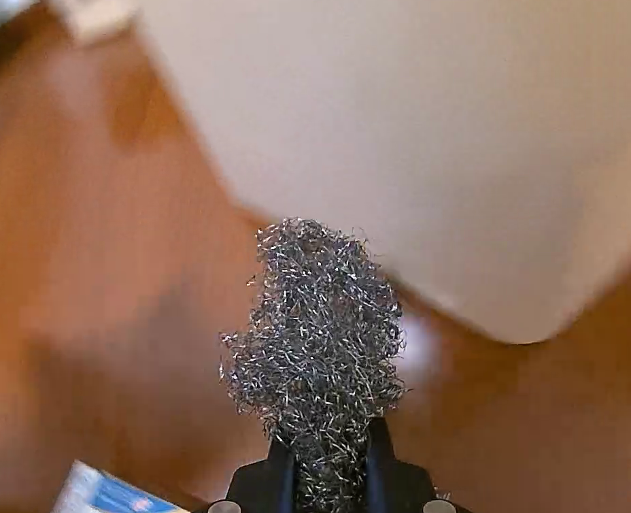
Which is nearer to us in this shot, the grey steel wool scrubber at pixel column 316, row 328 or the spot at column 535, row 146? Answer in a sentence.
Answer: Between the grey steel wool scrubber at pixel column 316, row 328 and the spot at column 535, row 146, the one that comes first in depth is the spot at column 535, row 146.
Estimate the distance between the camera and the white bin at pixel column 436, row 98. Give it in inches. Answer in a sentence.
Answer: The camera sees the white bin at pixel column 436, row 98 at a depth of 3.7 in.
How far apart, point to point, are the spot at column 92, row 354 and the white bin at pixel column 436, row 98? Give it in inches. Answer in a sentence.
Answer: distance from the spot at column 92, row 354 to the white bin at pixel column 436, row 98 is roughly 6.9 in
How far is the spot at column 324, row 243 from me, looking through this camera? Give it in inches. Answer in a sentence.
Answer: Seen from the camera, the spot at column 324, row 243 lies at a depth of 4.9 in.
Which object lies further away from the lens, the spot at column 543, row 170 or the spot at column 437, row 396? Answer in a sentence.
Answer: Comparing how far the spot at column 543, row 170 and the spot at column 437, row 396 are from the camera, the farther is the spot at column 437, row 396.
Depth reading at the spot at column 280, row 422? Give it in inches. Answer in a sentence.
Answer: Looking through the camera, the spot at column 280, row 422 is about 4.0 in away.
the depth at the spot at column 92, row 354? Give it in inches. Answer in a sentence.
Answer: Seen from the camera, the spot at column 92, row 354 lies at a depth of 6.8 in.
